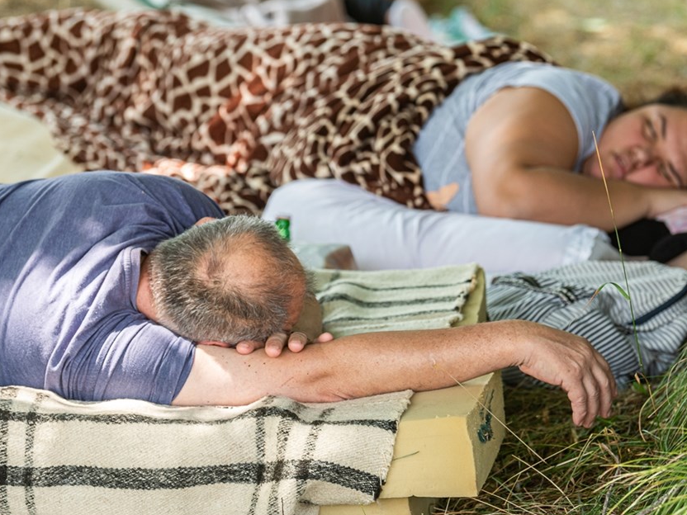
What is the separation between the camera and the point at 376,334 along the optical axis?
185cm

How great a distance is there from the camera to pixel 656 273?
249 centimetres

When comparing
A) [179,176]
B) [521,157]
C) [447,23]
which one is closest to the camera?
[521,157]

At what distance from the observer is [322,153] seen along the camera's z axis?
10.7 feet

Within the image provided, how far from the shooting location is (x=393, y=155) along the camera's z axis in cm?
318

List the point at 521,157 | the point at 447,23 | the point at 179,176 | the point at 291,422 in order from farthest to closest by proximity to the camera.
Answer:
1. the point at 447,23
2. the point at 179,176
3. the point at 521,157
4. the point at 291,422

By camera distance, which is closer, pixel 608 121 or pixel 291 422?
pixel 291 422

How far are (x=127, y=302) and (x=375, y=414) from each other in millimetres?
552

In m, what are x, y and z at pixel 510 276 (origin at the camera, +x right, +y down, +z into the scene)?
(0.46, 0.05, 2.53)

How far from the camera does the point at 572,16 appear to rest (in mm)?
6145

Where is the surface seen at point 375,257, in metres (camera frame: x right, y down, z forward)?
(0.10, 0.00, 2.93)

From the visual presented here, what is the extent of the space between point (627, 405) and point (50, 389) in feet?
4.38

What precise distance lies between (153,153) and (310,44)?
0.78 meters

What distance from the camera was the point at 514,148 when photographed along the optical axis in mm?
2920

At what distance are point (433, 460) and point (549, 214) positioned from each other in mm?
1375

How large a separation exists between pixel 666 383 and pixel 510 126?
1177 millimetres

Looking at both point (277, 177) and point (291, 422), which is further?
point (277, 177)

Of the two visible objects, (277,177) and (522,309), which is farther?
(277,177)

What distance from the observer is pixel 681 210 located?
302 centimetres

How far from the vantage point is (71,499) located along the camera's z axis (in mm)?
1762

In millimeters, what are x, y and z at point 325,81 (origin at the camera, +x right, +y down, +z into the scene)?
(-67, -669, 3513)

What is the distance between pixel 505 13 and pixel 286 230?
3.96 meters

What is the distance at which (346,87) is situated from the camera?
342 centimetres
